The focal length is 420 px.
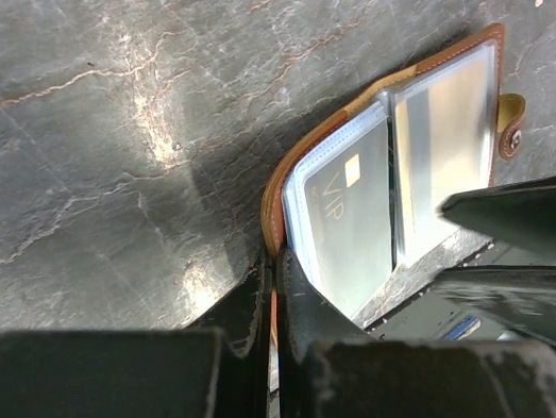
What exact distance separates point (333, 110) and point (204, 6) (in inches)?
2.47

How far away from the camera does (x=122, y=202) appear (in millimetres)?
125

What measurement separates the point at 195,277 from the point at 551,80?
24.7cm

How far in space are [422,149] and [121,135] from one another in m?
0.125

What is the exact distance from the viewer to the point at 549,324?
0.146 metres

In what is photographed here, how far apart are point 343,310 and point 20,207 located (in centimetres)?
13.1

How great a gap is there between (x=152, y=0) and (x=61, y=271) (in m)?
0.081

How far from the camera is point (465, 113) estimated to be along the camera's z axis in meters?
0.192

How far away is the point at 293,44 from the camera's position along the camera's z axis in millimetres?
139

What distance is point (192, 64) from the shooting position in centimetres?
12.2

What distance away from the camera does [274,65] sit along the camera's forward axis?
0.138 metres

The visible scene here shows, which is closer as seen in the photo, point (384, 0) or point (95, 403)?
point (95, 403)

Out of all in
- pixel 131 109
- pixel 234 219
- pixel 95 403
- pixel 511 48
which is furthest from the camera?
pixel 511 48

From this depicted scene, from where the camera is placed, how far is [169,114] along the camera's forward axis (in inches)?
4.86

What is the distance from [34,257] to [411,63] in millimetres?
158

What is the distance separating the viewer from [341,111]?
6.13 inches

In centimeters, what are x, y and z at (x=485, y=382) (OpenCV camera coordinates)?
(1.6, 1.3, 3.1)

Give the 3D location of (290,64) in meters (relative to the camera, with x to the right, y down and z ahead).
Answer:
(0.004, -0.049, 0.141)

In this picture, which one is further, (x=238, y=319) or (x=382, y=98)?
(x=382, y=98)

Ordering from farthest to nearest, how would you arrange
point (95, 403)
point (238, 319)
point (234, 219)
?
point (234, 219) → point (238, 319) → point (95, 403)

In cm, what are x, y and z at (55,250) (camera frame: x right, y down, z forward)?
(-6.3, 1.2, 11.9)

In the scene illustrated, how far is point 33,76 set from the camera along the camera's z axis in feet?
0.330

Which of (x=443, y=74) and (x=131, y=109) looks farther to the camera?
(x=443, y=74)
